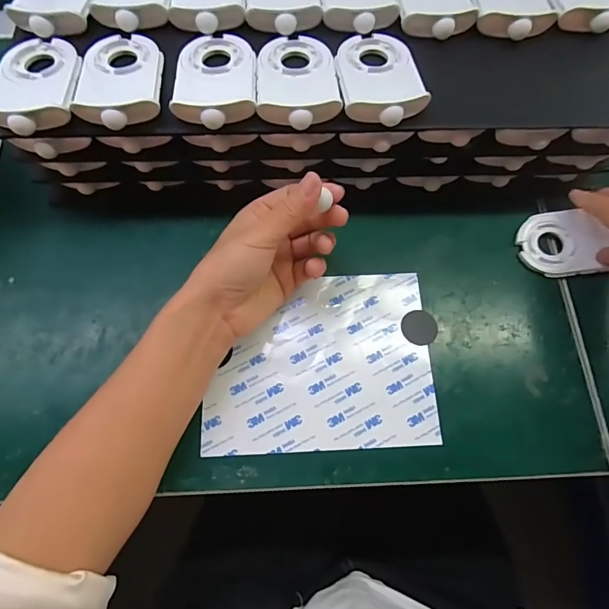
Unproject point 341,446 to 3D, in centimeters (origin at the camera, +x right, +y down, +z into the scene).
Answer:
(2.7, 10.2, 30.9)

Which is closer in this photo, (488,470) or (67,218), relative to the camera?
(488,470)

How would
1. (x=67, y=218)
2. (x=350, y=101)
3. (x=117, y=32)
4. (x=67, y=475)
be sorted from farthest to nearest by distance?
(x=67, y=218), (x=117, y=32), (x=350, y=101), (x=67, y=475)

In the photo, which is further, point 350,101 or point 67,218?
point 67,218

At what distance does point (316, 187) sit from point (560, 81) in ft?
0.731

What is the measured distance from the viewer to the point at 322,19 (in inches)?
13.21

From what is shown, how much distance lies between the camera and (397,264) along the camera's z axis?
36.3cm

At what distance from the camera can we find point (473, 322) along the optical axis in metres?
0.346

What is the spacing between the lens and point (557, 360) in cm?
33.7

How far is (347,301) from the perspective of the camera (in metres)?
0.352

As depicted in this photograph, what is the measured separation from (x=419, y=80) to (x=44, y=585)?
38.9cm

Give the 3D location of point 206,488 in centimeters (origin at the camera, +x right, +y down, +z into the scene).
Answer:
(-6.8, 12.9, 30.0)

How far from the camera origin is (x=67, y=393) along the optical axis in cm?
32.7

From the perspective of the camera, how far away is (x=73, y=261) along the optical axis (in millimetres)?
370

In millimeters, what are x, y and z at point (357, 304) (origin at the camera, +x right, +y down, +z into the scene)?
(44, 0, 351)

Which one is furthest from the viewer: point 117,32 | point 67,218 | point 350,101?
point 67,218

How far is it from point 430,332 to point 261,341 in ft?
0.442

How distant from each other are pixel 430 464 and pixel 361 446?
0.167 feet

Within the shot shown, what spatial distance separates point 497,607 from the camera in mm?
447

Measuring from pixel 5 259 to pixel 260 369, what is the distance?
24.1cm

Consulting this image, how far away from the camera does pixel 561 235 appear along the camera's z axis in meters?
0.368

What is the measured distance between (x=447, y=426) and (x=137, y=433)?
215mm

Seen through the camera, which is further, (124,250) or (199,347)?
(124,250)
